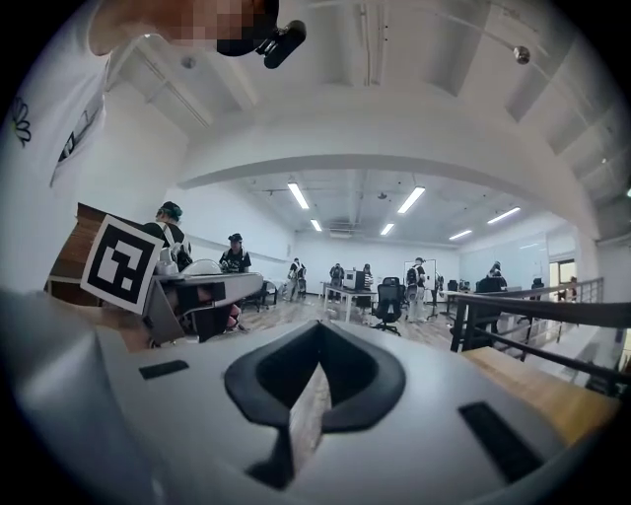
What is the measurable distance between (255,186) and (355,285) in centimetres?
360.6

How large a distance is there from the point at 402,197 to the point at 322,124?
361.9 cm

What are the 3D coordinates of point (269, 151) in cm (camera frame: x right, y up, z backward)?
(-51.4, 97.2, -131.3)

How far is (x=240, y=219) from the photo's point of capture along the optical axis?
11.136 ft

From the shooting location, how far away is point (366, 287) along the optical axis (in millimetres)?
3523

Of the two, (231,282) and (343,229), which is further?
(343,229)

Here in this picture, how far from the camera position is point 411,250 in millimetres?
5239

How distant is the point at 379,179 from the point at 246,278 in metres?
3.989

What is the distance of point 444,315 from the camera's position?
3569 millimetres

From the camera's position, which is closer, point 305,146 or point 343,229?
point 305,146

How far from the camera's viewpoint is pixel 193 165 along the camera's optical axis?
1554mm

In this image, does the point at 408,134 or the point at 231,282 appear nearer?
the point at 231,282

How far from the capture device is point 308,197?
14.405 feet

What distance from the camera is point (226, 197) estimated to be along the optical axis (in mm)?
2917

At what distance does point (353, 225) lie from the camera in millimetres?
5651

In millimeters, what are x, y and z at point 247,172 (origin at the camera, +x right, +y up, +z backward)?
(-813, 842, -1470)

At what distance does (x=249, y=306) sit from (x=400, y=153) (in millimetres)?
4077

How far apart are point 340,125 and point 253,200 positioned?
3.315 meters

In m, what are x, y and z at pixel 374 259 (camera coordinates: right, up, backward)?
(2.060, -0.498, -5.457)

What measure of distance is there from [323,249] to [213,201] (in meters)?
4.075

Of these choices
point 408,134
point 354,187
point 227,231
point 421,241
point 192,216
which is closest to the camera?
point 408,134

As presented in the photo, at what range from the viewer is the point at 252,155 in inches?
53.06

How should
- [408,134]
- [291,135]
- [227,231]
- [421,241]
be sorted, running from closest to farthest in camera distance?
[408,134] → [291,135] → [227,231] → [421,241]
